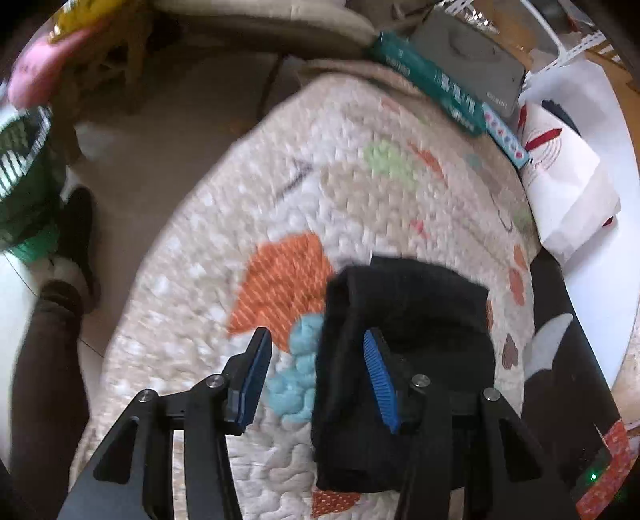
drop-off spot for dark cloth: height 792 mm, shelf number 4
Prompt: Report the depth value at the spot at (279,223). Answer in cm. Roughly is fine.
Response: 20 centimeters

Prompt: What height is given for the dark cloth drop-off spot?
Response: The height given is 792 mm.

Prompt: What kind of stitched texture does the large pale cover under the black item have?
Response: quilted, puffy stitching

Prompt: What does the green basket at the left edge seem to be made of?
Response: plastic

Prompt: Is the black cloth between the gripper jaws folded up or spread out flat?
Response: folded up

